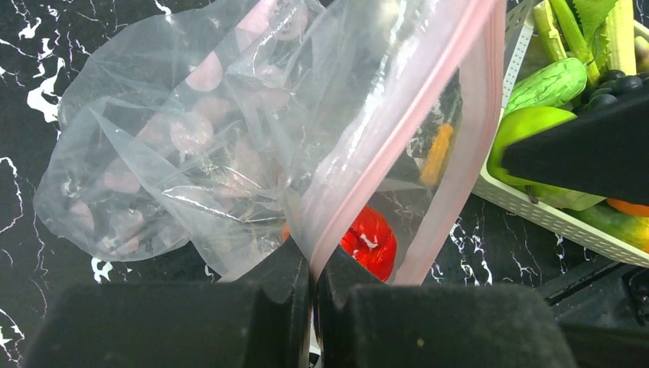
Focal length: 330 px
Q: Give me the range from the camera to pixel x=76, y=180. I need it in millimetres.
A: Approx. 275mm.
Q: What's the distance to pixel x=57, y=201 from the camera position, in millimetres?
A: Approx. 276mm.
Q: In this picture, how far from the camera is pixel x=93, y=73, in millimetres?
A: Approx. 286mm.
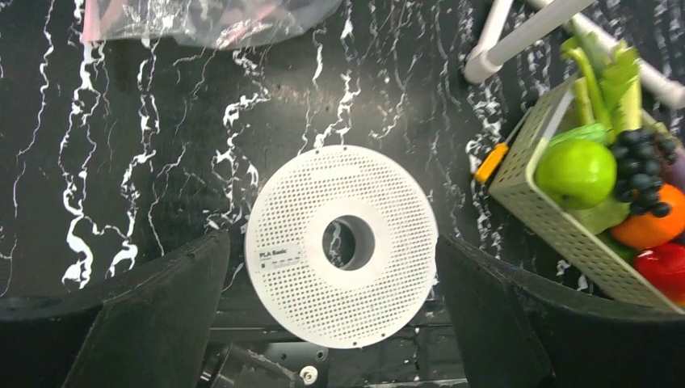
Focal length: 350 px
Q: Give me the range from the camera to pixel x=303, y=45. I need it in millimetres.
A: Approx. 437mm.
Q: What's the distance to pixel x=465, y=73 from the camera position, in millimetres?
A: Approx. 485mm.
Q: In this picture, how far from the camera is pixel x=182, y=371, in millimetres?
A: Approx. 106mm.
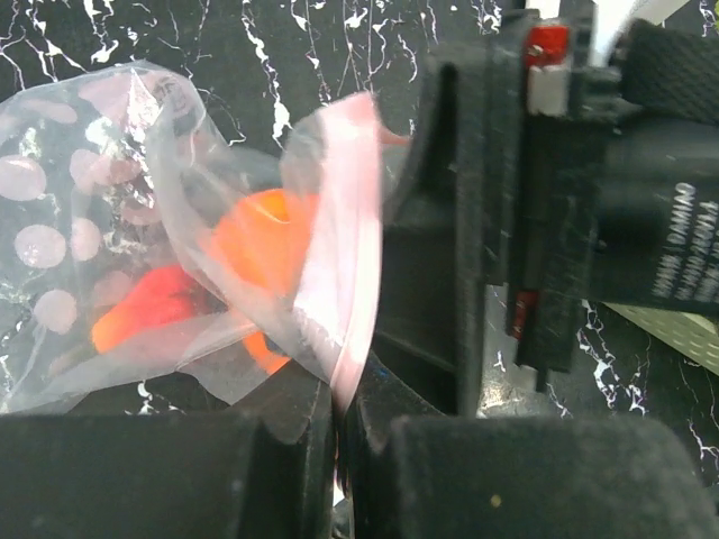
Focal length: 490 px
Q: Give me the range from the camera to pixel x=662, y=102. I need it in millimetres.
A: Approx. 106mm.
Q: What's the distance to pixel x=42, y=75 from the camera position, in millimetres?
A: Approx. 339mm.
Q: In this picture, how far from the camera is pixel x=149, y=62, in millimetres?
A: Approx. 351mm.
